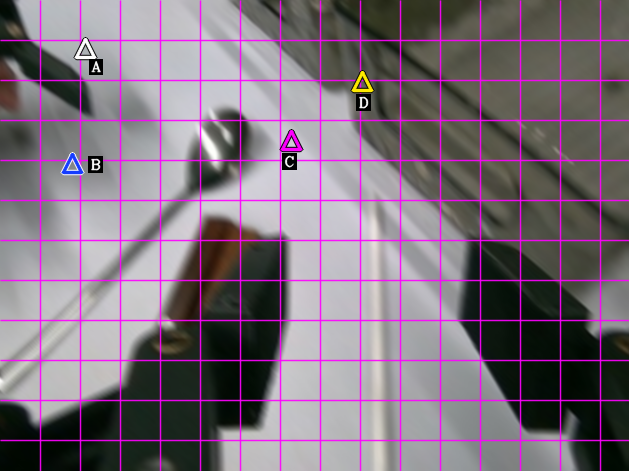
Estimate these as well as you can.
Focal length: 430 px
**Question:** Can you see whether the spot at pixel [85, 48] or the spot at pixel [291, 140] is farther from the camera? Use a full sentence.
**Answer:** Measured from the camera, the farther of the spot at pixel [85, 48] and the spot at pixel [291, 140] is the spot at pixel [85, 48].

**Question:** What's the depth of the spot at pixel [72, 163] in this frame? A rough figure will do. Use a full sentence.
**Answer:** Along the camera's viewing axis, the spot at pixel [72, 163] is 279 millimeters out.

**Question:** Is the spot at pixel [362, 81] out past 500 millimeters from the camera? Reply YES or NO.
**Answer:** NO.

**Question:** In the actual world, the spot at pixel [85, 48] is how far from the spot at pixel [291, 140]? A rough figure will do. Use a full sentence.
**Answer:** The spot at pixel [85, 48] and the spot at pixel [291, 140] sit about 211 millimeters from each other.

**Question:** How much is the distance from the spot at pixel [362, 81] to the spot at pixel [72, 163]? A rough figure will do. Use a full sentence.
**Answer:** The real-world distance between the spot at pixel [362, 81] and the spot at pixel [72, 163] is approximately 196 millimeters.

